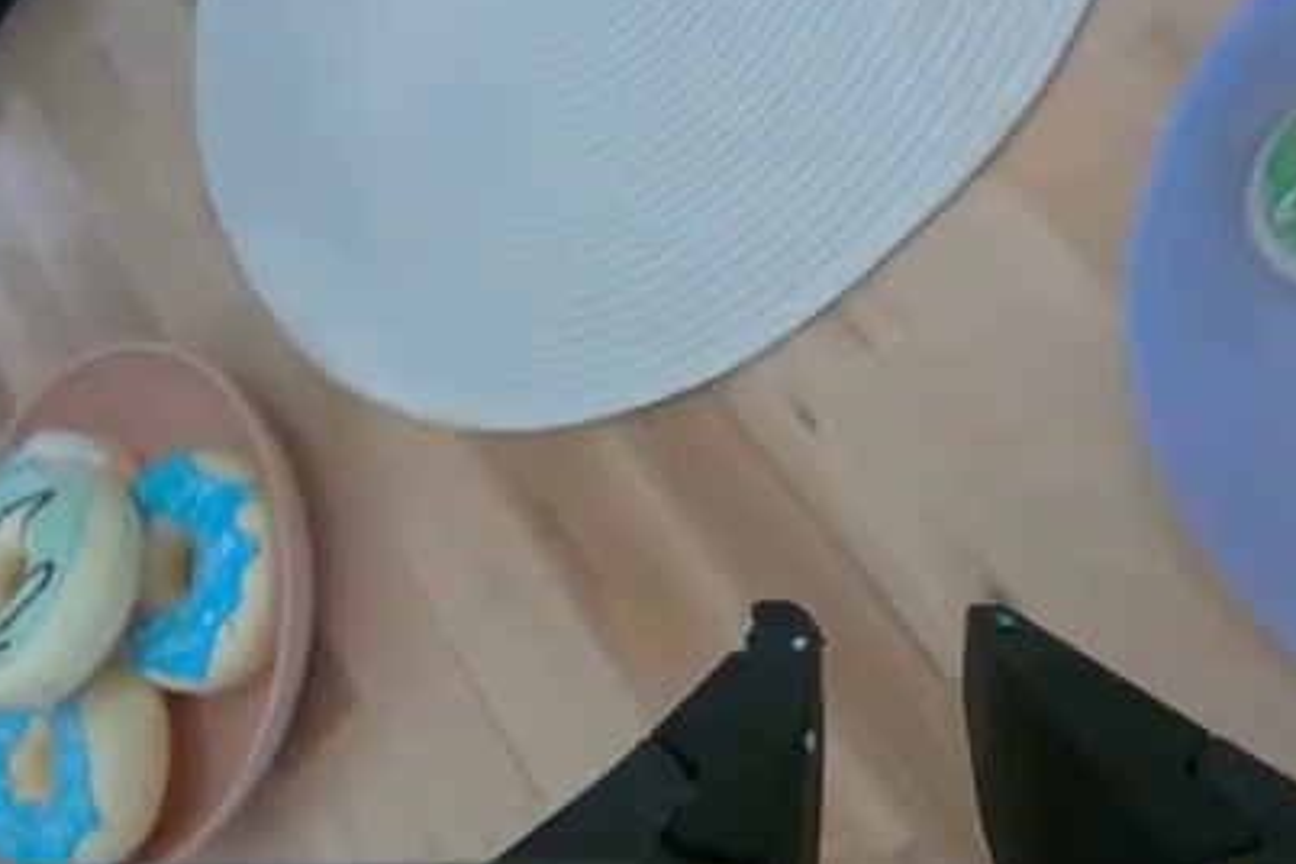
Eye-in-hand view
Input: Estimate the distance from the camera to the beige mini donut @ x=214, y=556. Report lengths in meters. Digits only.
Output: 0.342
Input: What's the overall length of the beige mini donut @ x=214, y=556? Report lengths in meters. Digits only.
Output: 0.079
